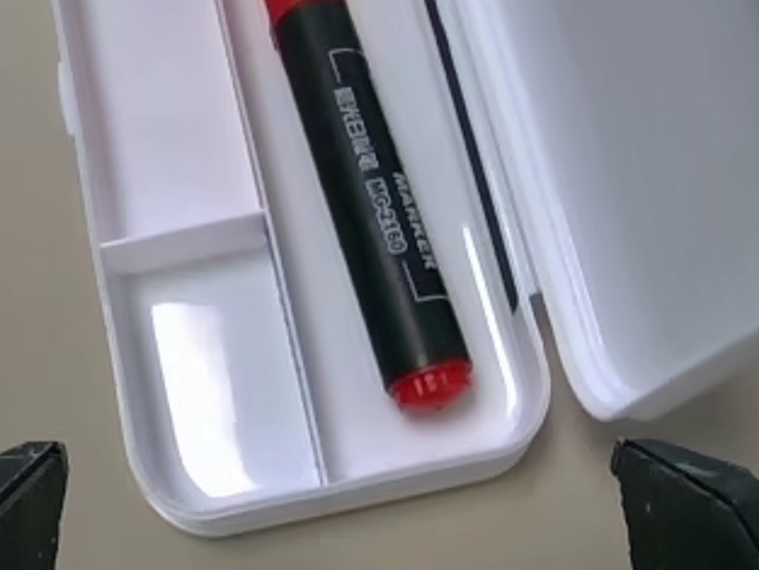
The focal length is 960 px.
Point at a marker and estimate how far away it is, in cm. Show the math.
Location: (386, 246)
Endpoints: (315, 168), (393, 142)
Size in pixels = sqrt((393 - 315)^2 + (168 - 142)^2) = 82 px
Physical size: about 1.8 cm
Distance = focal length * physical size / size in pixels = 960 * 1.8 / 82 = 21.1 cm
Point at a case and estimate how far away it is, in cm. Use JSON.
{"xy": [660, 124], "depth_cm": 15.6}
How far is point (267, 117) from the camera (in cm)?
22.2
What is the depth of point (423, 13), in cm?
22.4
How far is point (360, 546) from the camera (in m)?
0.201
